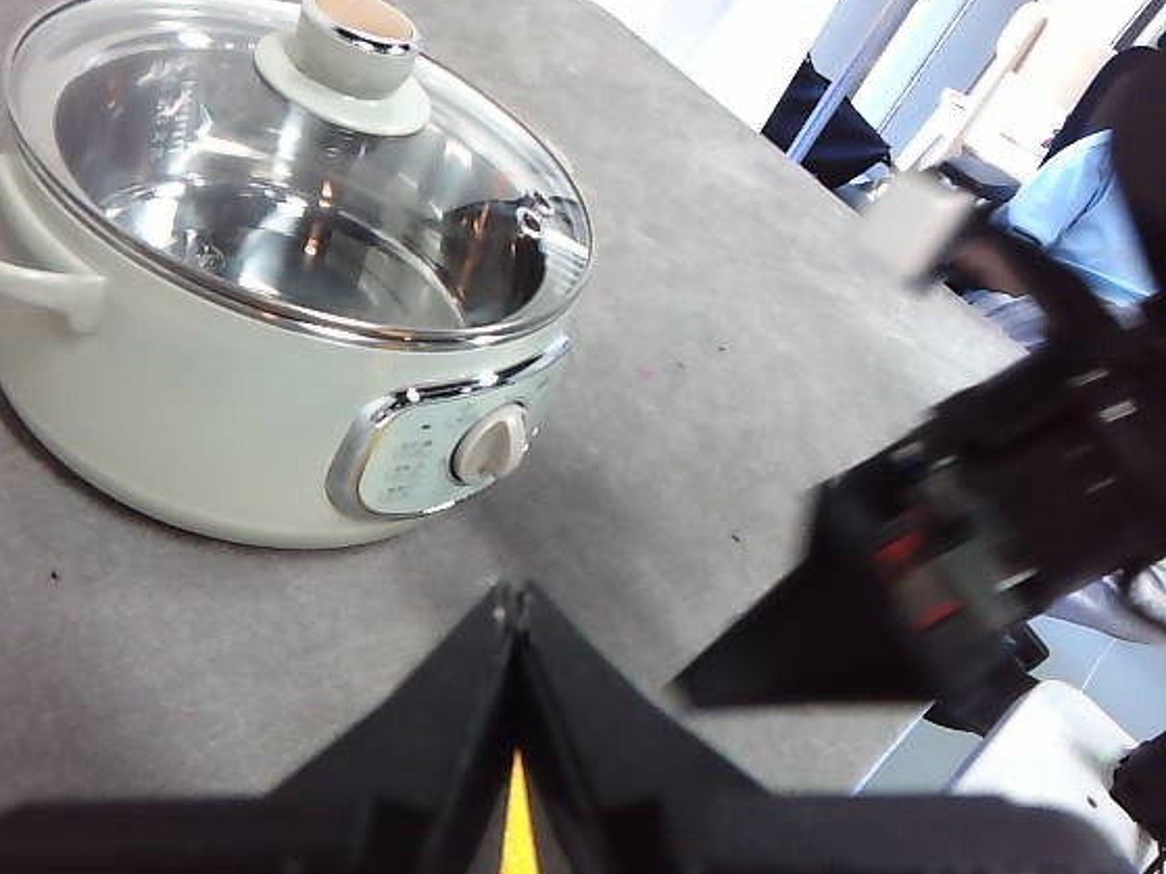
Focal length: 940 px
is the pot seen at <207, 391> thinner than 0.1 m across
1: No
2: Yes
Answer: 1
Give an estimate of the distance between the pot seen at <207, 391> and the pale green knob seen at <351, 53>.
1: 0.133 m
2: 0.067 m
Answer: 1
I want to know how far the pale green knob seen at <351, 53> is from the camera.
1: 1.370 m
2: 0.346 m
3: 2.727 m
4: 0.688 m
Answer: 2
